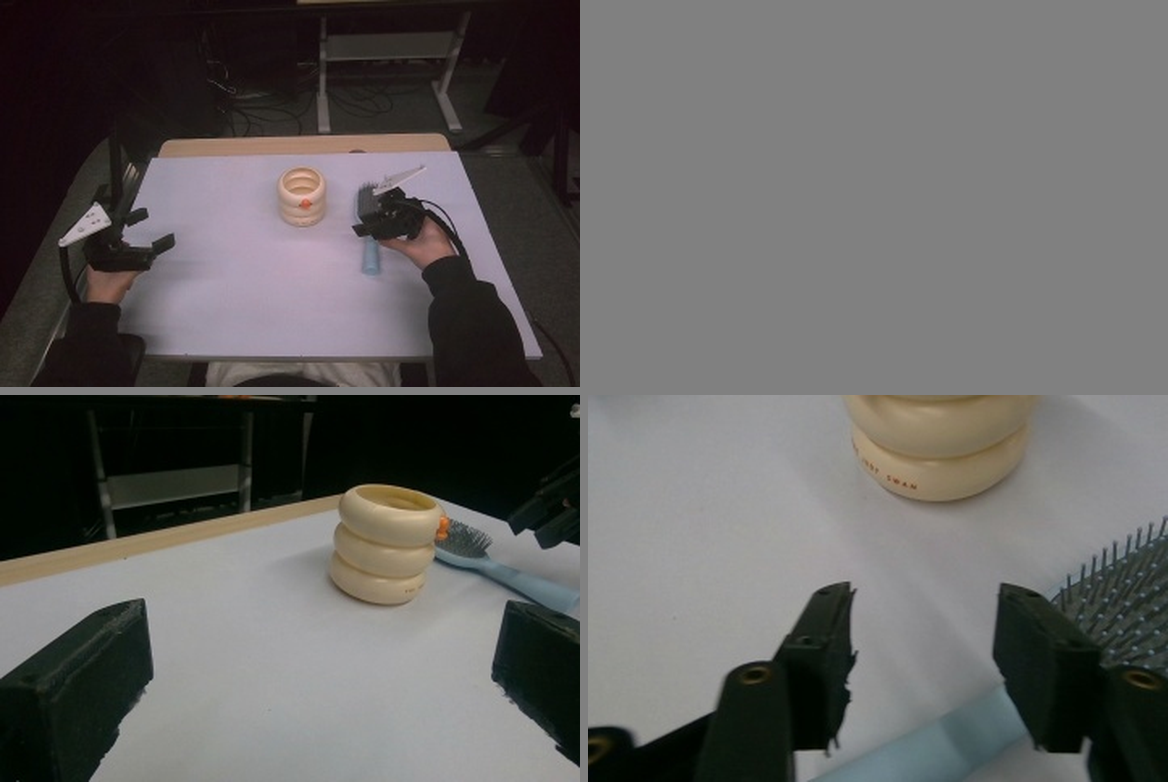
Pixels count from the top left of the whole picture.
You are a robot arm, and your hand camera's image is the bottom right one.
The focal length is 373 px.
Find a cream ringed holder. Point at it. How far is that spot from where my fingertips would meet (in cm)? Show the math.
Where the fingertips would meet: pixel (916, 605), depth ≈ 11.2 cm
Cream ringed holder: pixel (941, 438), depth ≈ 17.0 cm
Forward = object depth - fingertip depth = 17.0 - 11.2 = 5.8 cm
Right of the fingertips ≈ 1.6 cm
Down from the fingertips ≈ -7.3 cm
Total distance = sqrt(forward^2 + right^2 + down^2) = sqrt(5.8^2 + 1.6^2 + (-7.3)^2) = 9.5 cm
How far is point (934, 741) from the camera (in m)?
0.141
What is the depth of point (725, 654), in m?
0.188
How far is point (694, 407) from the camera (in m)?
0.281
